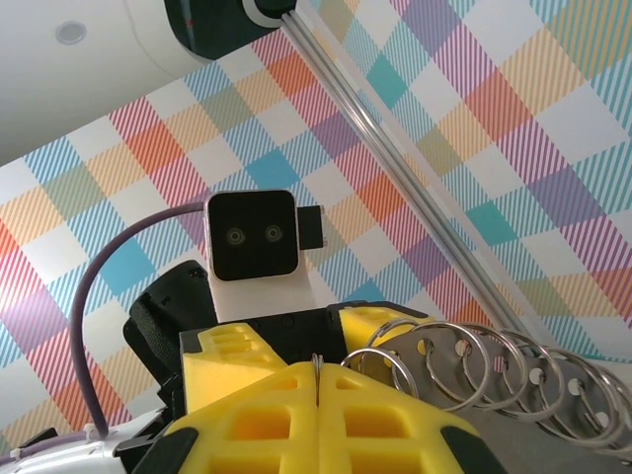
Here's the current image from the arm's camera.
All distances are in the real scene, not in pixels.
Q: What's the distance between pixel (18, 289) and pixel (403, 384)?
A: 807 millimeters.
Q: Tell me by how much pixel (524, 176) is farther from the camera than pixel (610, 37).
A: 196 millimeters.
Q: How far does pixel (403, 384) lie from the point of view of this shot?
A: 118 millimeters.
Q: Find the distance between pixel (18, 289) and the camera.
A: 697 millimeters.
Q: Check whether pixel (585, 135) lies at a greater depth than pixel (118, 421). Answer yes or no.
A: No.
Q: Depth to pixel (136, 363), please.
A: 713 millimeters.
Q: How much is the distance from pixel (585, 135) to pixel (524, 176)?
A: 122 millimeters.
